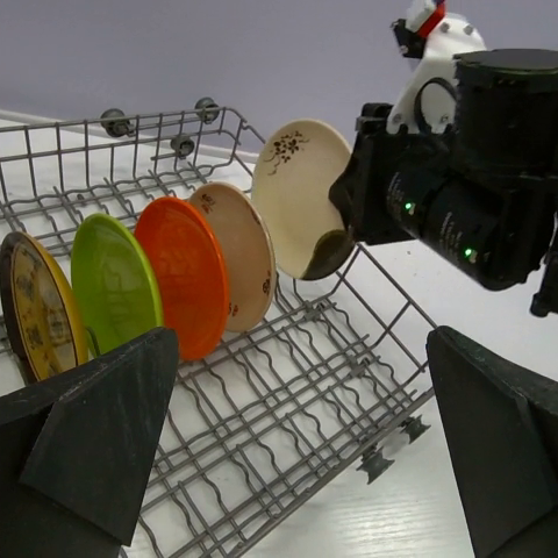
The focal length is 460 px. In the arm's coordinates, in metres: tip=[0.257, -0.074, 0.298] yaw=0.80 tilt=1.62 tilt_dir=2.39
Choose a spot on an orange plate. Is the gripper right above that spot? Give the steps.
Orange plate: pixel (179, 243)
Spot straight below the gripper: (196, 541)
Error right in the image ≈ -0.065 m
Error up in the image ≈ 0.215 m
Image right, in the arm's axes = (cos(yaw), sin(yaw)) = (cos(0.80), sin(0.80)) = (0.697, 0.717)
Image up, in the arm's axes = (-sin(yaw), cos(yaw)) = (-0.717, 0.697)
Move = error right × image right + error up × image up = -0.065 × (0.697, 0.717) + 0.215 × (-0.717, 0.697) = (-0.199, 0.103) m
New position = tip + move = (0.257, -0.074) + (-0.199, 0.103) = (0.058, 0.029) m
Distance to move = √((-0.199)² + 0.103²) = 0.224 m
Lined up (within 0.02 m)? 0.224 ≥ 0.02, so no
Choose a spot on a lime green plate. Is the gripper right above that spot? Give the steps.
Lime green plate: pixel (114, 284)
Spot straight below the gripper: (196, 541)
Error right in the image ≈ -0.110 m
Error up in the image ≈ 0.175 m
Image right, in the arm's axes = (cos(yaw), sin(yaw)) = (cos(0.80), sin(0.80)) = (0.697, 0.717)
Image up, in the arm's axes = (-sin(yaw), cos(yaw)) = (-0.717, 0.697)
Move = error right × image right + error up × image up = -0.110 × (0.697, 0.717) + 0.175 × (-0.717, 0.697) = (-0.202, 0.043) m
New position = tip + move = (0.257, -0.074) + (-0.202, 0.043) = (0.055, -0.031) m
Distance to move = √((-0.202)² + 0.043²) = 0.207 m
Lined up (within 0.02 m)? 0.207 ≥ 0.02, so no
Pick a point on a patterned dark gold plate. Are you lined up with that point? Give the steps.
Patterned dark gold plate: pixel (47, 337)
Spot straight below the gripper: (196, 541)
Error right in the image ≈ -0.149 m
Error up in the image ≈ 0.129 m
Image right, in the arm's axes = (cos(yaw), sin(yaw)) = (cos(0.80), sin(0.80)) = (0.697, 0.717)
Image up, in the arm's axes = (-sin(yaw), cos(yaw)) = (-0.717, 0.697)
Move = error right × image right + error up × image up = -0.149 × (0.697, 0.717) + 0.129 × (-0.717, 0.697) = (-0.196, -0.017) m
New position = tip + move = (0.257, -0.074) + (-0.196, -0.017) = (0.061, -0.091) m
Distance to move = √((-0.196)² + (-0.017)²) = 0.197 m
Lined up (within 0.02 m)? 0.197 ≥ 0.02, so no
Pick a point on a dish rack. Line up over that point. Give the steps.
Dish rack: pixel (298, 398)
Spot straight below the gripper: (196, 541)
Error right in the image ≈ 0.079 m
Error up in the image ≈ 0.140 m
Image right, in the arm's axes = (cos(yaw), sin(yaw)) = (cos(0.80), sin(0.80)) = (0.697, 0.717)
Image up, in the arm's axes = (-sin(yaw), cos(yaw)) = (-0.717, 0.697)
Move = error right × image right + error up × image up = 0.079 × (0.697, 0.717) + 0.140 × (-0.717, 0.697) = (-0.045, 0.154) m
New position = tip + move = (0.257, -0.074) + (-0.045, 0.154) = (0.212, 0.080) m
Distance to move = √((-0.045)² + 0.154²) = 0.160 m
Lined up already (within 0.02 m)? 0.160 ≥ 0.02, so no
